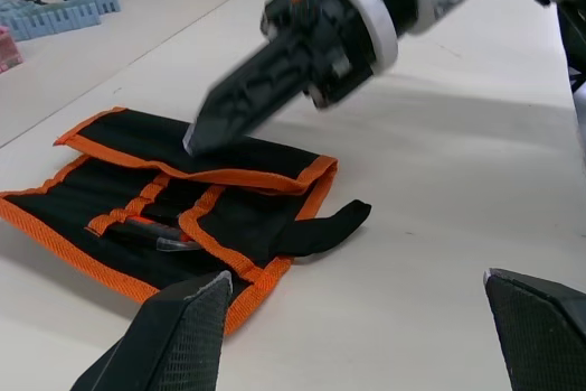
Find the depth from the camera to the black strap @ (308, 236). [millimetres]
222 millimetres
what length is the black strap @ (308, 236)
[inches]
2.1 inches
